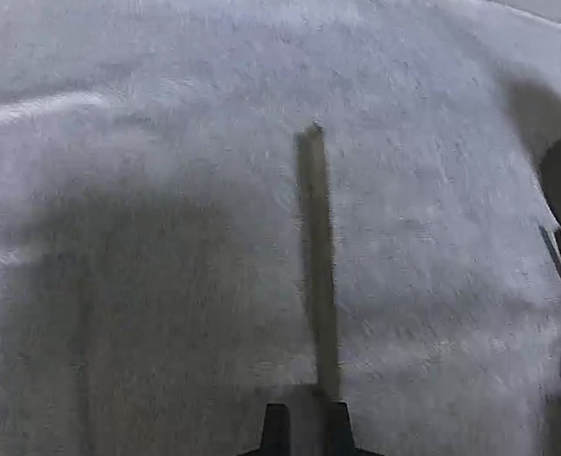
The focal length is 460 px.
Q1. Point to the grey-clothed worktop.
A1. (81, 90)

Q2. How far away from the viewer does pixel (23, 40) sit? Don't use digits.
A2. nineteen centimetres

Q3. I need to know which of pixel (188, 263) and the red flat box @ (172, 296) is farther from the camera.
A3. not visible

